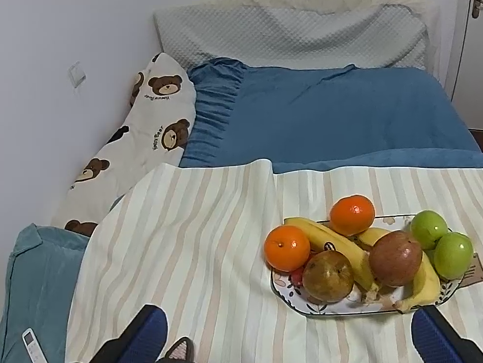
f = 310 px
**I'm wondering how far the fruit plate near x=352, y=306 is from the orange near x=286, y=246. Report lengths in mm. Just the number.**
122

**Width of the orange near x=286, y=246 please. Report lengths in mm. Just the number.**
65

